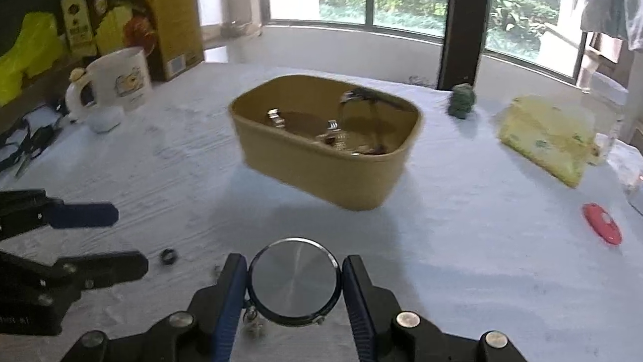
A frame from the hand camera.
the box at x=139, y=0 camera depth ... 39.7 cm
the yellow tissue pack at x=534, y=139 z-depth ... 25.6 cm
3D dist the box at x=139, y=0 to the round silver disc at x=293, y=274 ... 51.1 cm
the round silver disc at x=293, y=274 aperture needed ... 3.3 cm
